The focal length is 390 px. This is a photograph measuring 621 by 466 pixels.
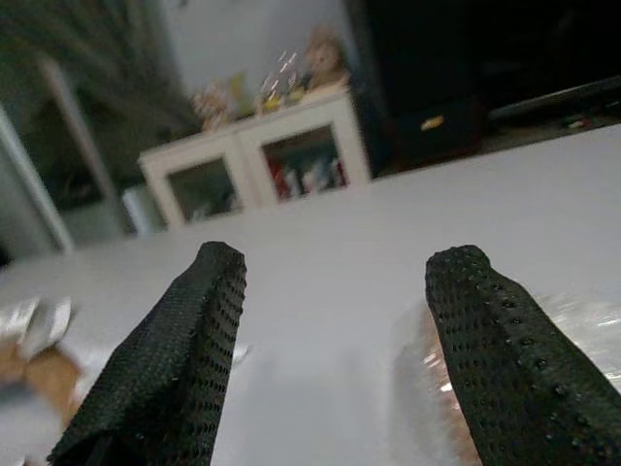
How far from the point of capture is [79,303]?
56.4cm

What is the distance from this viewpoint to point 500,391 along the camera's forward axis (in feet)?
0.22

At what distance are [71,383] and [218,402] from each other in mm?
325

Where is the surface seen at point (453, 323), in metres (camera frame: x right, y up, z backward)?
(0.033, -0.022, -0.089)

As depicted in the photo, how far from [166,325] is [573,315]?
0.836 feet

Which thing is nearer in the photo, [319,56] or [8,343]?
[8,343]

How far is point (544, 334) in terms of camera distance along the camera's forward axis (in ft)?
0.21

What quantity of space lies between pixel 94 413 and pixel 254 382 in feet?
0.77

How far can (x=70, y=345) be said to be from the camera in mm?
433

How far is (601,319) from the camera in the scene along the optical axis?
22.7cm

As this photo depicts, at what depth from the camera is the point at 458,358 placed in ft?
0.28

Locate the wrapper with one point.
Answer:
(441, 383)

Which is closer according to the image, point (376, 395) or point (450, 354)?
point (450, 354)

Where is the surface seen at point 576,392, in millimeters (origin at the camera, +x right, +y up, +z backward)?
(39, -24, -57)

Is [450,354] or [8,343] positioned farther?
[8,343]

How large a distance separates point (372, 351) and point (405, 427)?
6.9 centimetres

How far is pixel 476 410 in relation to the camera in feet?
0.25

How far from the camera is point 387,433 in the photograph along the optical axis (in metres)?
0.20
